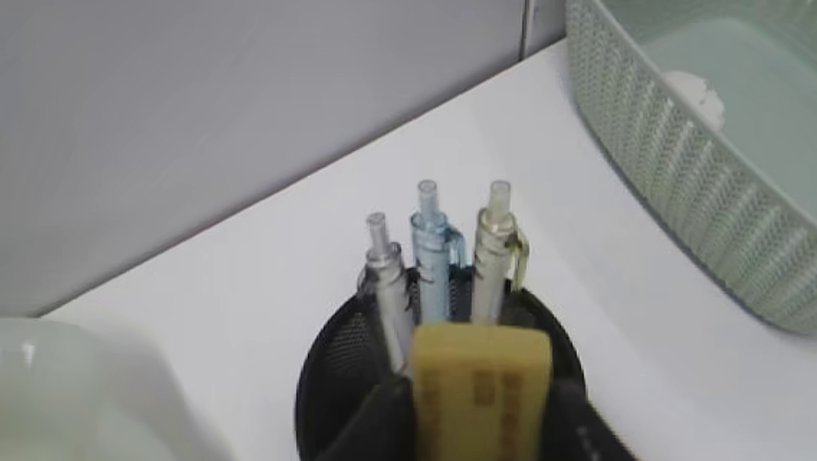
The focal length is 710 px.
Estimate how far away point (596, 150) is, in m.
0.36
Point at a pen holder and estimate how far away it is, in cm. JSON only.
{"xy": [338, 381], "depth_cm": 21.1}
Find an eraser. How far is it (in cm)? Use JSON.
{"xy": [478, 428], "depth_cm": 10.5}
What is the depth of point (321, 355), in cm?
21.0
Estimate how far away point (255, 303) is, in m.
0.32
